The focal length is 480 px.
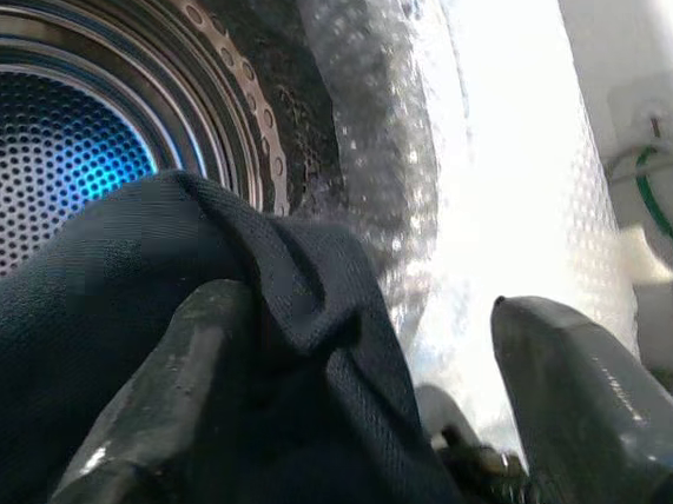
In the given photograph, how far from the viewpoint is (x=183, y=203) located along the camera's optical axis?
0.103 m

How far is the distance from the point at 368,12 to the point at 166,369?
0.636 ft

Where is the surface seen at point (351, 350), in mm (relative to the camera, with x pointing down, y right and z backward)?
(20, 3, -95)

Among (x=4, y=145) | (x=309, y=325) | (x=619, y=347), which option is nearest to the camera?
(x=619, y=347)

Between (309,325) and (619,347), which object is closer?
(619,347)

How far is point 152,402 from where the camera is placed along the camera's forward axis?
61 mm

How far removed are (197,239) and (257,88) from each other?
0.492 meters

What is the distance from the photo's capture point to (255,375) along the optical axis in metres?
0.095

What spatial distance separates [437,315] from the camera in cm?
20.7

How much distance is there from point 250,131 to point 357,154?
1.144 ft

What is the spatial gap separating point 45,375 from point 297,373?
4.8 cm

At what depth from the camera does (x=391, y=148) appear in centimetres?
22.7

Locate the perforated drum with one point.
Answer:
(35, 152)

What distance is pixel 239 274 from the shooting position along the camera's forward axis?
104 millimetres

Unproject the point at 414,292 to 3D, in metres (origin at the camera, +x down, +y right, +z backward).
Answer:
(0.018, 0.034, -0.208)

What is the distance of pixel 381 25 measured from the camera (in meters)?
0.212

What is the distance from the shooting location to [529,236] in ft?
0.784

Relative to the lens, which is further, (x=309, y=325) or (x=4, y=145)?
(x=4, y=145)
